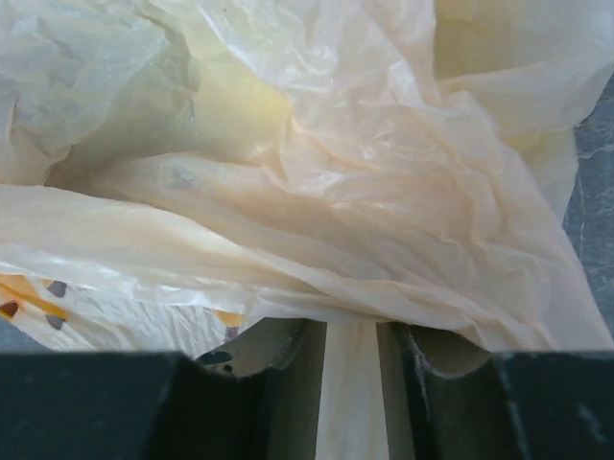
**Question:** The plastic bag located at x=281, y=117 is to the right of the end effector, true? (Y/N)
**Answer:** N.

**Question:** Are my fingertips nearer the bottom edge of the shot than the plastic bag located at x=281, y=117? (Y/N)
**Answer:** Y.

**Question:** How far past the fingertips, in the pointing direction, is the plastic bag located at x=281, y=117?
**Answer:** 43 mm.

